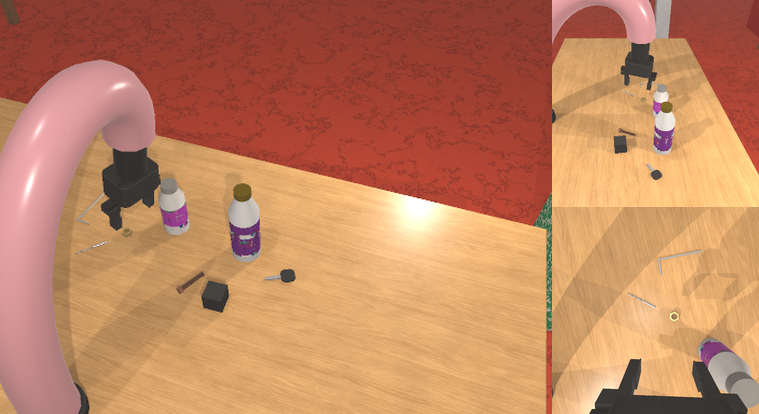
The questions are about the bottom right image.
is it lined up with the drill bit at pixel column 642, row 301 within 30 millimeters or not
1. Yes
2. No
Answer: 2.
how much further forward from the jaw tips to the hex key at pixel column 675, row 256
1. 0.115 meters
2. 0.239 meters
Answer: 1.
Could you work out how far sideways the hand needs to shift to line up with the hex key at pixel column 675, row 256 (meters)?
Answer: 0.018 meters to the right
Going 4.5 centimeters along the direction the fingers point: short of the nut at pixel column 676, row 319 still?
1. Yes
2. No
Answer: 1.
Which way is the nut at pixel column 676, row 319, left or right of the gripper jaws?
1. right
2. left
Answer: 1.
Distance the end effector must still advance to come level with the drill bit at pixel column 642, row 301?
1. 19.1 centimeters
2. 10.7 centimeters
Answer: 2.
